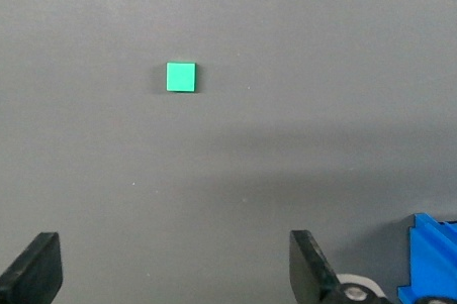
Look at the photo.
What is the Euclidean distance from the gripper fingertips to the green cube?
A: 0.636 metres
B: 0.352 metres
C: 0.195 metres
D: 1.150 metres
B: 0.352 metres
